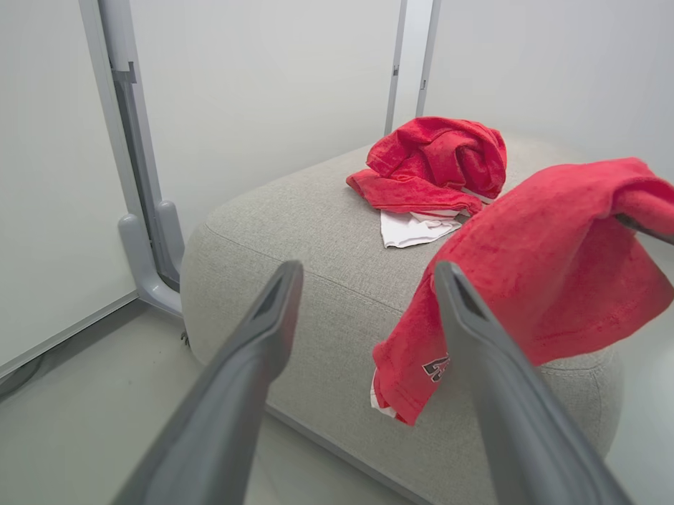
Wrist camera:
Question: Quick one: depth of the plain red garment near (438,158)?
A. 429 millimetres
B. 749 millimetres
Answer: A. 429 millimetres

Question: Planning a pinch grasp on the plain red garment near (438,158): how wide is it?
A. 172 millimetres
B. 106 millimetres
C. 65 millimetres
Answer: A. 172 millimetres

